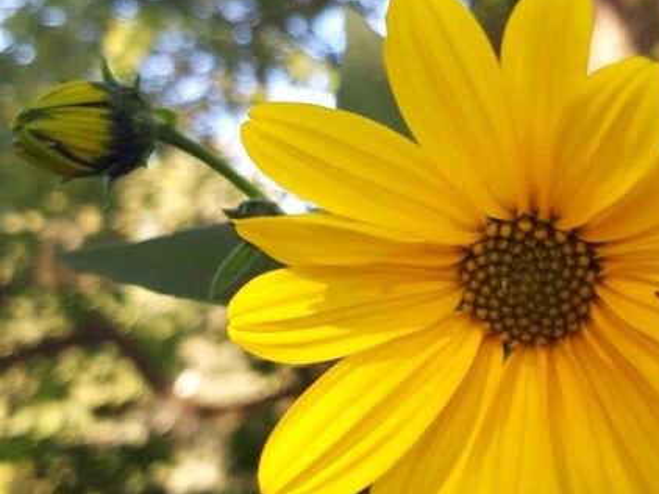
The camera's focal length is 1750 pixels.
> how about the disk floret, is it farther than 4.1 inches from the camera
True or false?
True.
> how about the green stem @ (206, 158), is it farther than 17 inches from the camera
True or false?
False.
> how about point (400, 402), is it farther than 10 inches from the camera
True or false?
False.
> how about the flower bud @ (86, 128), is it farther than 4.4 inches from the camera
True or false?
True.
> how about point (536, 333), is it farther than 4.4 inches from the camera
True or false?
True.
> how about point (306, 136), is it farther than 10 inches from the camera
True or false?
False.
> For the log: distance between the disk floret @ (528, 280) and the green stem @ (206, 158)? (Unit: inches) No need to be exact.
2
